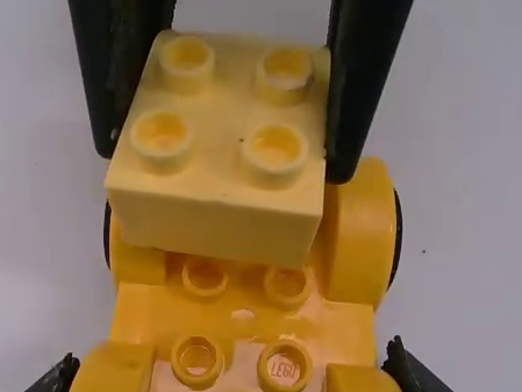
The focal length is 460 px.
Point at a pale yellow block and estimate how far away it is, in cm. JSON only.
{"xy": [216, 172], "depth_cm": 6.9}
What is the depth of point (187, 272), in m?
0.09
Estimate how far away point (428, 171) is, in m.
0.13
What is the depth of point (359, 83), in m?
0.07
